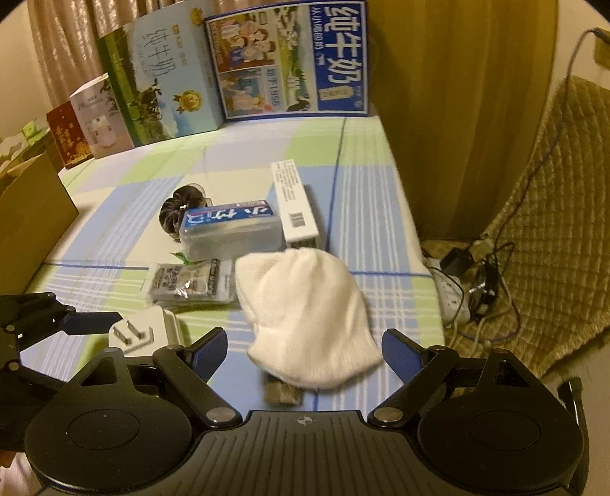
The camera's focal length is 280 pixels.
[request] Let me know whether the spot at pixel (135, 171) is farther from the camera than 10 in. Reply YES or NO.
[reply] YES
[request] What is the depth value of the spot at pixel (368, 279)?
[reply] Approx. 9.4 in
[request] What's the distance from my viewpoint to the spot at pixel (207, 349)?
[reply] Approx. 4.1 in
